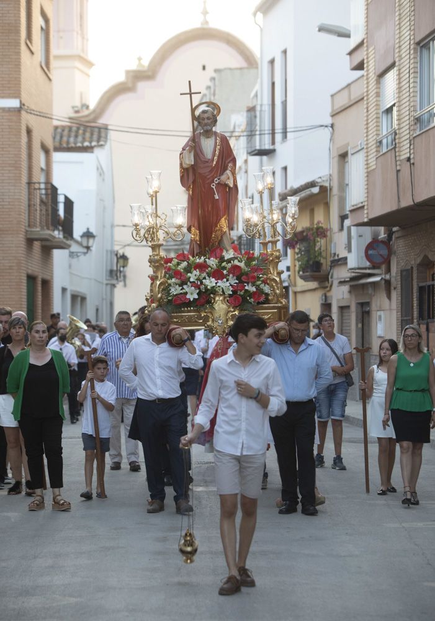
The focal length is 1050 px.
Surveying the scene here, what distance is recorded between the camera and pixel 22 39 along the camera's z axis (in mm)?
24984

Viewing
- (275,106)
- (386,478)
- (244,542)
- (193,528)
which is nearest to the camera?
(244,542)

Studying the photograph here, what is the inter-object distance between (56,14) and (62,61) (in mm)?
2542

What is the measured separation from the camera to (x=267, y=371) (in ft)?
23.4

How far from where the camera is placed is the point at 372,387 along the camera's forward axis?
11.2 metres

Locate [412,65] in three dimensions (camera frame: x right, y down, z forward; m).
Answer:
(3.56, -4.46, 19.12)

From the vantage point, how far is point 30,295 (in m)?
26.7

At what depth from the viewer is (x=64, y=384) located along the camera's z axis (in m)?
10.1

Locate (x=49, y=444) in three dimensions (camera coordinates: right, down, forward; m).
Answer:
(-1.61, 1.28, 10.02)

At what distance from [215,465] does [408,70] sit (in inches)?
553

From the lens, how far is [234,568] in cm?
674

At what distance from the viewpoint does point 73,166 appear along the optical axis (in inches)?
1613

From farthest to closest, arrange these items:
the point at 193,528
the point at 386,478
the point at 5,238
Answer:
the point at 5,238 → the point at 386,478 → the point at 193,528

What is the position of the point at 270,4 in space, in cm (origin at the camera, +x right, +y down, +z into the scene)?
(190, -1104, 3781)

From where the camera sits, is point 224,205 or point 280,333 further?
point 224,205

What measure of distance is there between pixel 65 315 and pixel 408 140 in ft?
56.8

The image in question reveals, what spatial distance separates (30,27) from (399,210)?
11.9 meters

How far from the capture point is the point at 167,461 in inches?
467

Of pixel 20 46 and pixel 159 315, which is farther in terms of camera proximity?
pixel 20 46

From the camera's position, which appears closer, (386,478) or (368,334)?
(386,478)

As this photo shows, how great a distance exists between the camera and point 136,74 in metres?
60.4

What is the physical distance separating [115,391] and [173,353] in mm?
1844

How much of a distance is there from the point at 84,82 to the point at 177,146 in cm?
706
